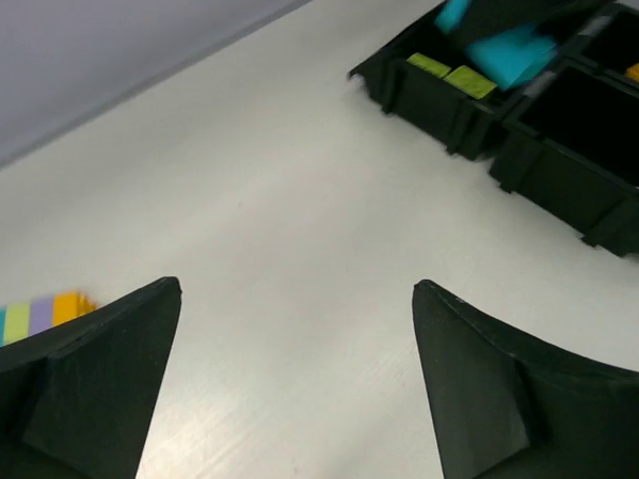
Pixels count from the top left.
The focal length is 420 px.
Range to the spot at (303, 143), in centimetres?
46.0cm

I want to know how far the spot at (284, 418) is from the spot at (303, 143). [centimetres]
28.2cm

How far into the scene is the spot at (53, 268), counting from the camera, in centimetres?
38.5cm

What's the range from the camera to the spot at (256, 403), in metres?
0.327m

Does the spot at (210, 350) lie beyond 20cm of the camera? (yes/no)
Yes

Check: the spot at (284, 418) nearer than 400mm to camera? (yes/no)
Yes

